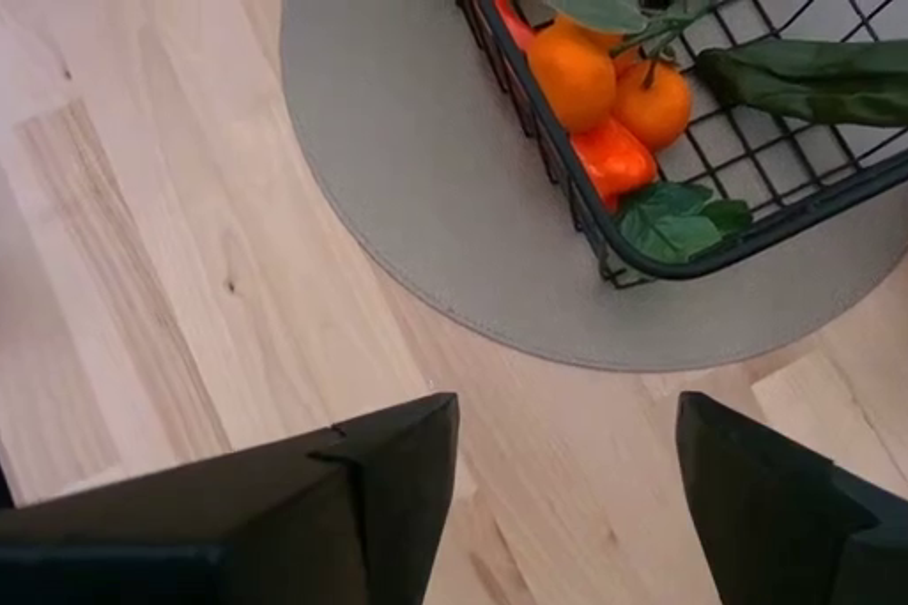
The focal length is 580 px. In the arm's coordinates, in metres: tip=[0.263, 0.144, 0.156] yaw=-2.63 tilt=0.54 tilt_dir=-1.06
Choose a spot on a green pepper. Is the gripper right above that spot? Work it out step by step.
Green pepper: at (836, 75)
Where the gripper would land: (536, 422)
Gap right in the image ≈ 0.141 m
Gap up in the image ≈ 0.162 m
Image right, in the arm's axes = (cos(yaw), sin(yaw)) = (cos(-2.63), sin(-2.63)) = (-0.872, -0.490)
Image up, in the arm's axes = (-sin(yaw), cos(yaw)) = (0.490, -0.872)
Move = gap right × image right + gap up × image up = 0.141 × (-0.872, -0.490) + 0.162 × (0.490, -0.872) = (-0.044, -0.210) m
Goal = tip + move = (0.263, 0.144) + (-0.044, -0.210) = (0.219, -0.066) m
Length of the move = √((-0.044)² + (-0.210)²) = 0.215 m
Lined up (within 0.02 m)? 0.215 ≥ 0.02, so no
